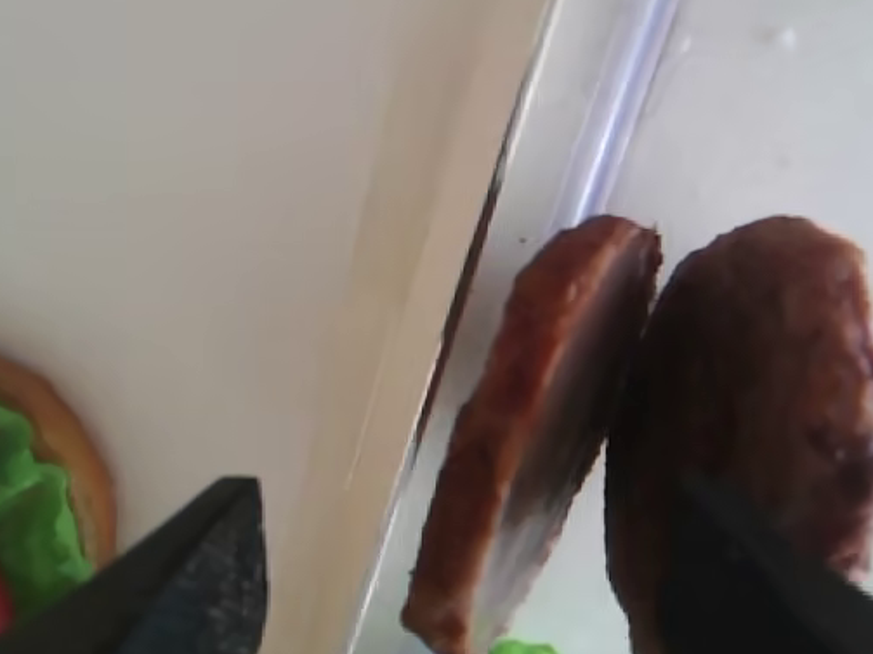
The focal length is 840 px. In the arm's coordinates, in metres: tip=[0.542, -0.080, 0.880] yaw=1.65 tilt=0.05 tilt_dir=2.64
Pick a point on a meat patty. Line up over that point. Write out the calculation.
Meat patty: at (762, 391)
Where the gripper would land: (459, 501)
Error right in the image ≈ 0.047 m
Error up in the image ≈ 0.015 m
Image right, in the arm's axes = (cos(yaw), sin(yaw)) = (cos(1.65), sin(1.65)) = (-0.079, 0.997)
Image up, in the arm's axes = (-sin(yaw), cos(yaw)) = (-0.997, -0.079)
Move = error right · image right + error up · image up = 0.047 · (-0.079, 0.997) + 0.015 · (-0.997, -0.079) = (-0.019, 0.046) m
New position = tip + move = (0.542, -0.080) + (-0.019, 0.046) = (0.523, -0.034) m
Distance to move = √((-0.019)² + 0.046²) = 0.050 m
Lined up before moving (within 0.02 m)? 0.050 ≥ 0.02, so no
